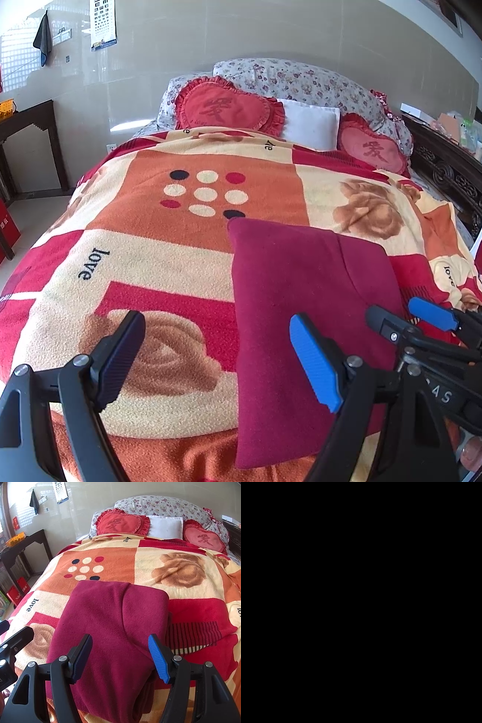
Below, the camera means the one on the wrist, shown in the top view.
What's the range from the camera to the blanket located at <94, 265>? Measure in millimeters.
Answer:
~243 millimeters.
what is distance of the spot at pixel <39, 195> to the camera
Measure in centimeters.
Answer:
~133.5 centimeters.
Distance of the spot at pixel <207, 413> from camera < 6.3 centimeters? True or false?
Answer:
False.
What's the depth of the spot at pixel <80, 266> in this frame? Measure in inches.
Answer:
~9.3 inches.
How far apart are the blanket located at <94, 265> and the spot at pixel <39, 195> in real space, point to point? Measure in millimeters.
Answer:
~1915 millimeters.
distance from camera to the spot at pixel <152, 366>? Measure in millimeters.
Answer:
~180 millimeters.
